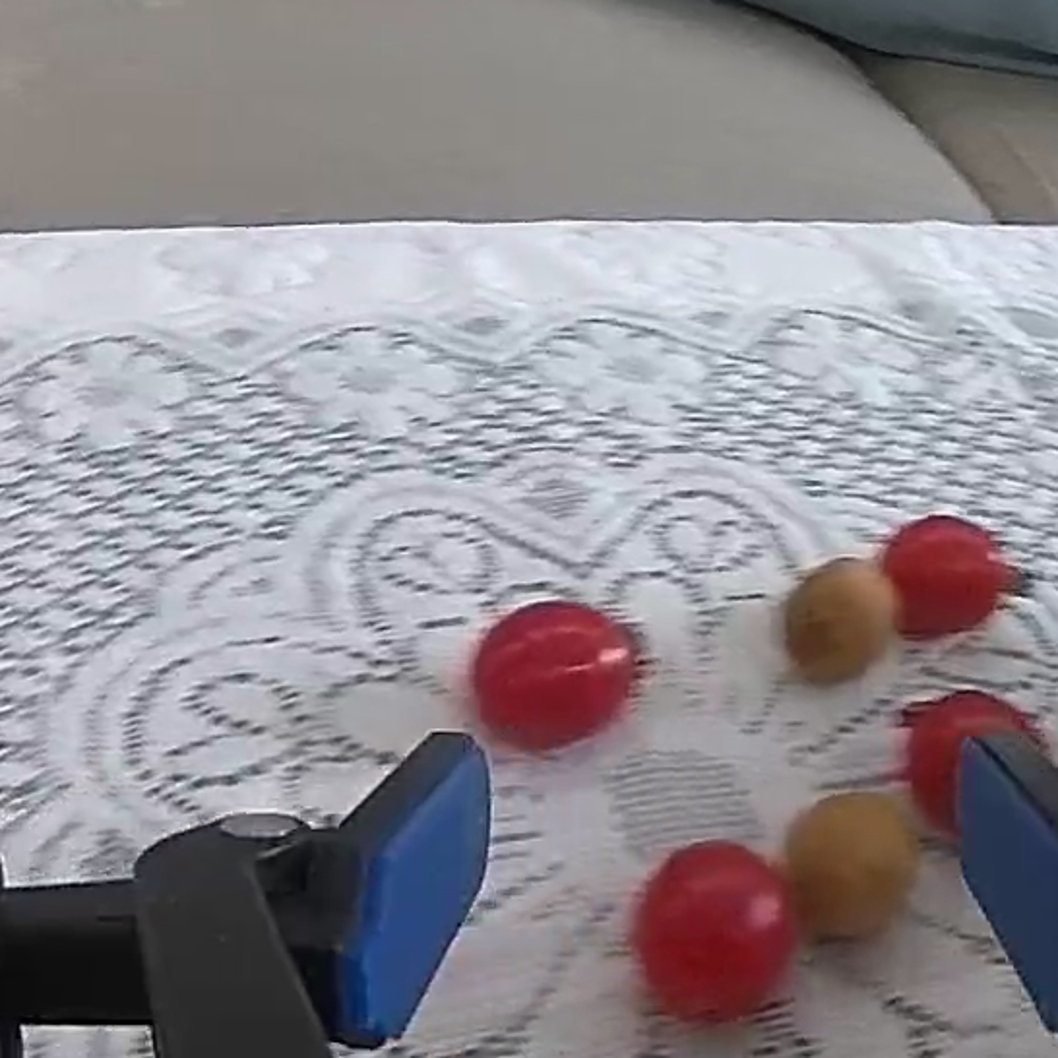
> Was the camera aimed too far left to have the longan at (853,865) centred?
yes
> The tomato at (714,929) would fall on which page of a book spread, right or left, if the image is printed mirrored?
left
